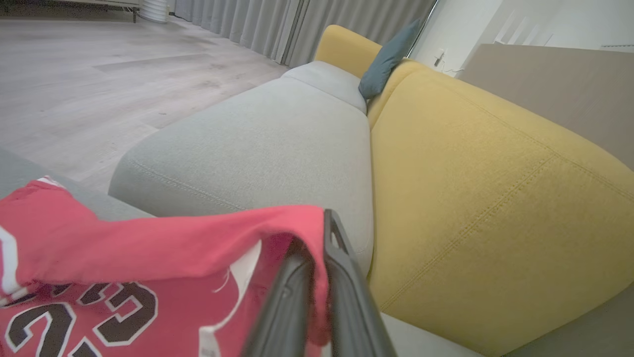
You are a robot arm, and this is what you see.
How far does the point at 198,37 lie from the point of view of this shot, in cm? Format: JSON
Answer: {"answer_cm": 275.7}
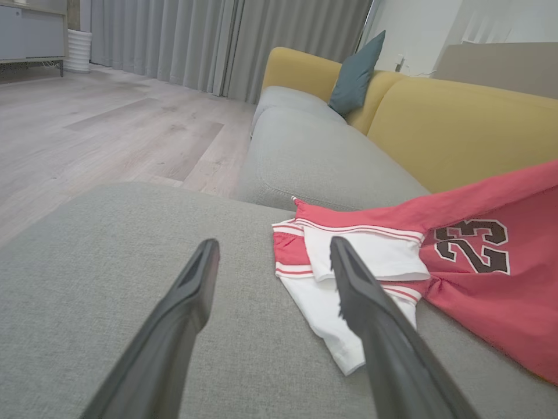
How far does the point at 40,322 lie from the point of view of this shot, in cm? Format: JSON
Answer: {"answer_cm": 20.0}
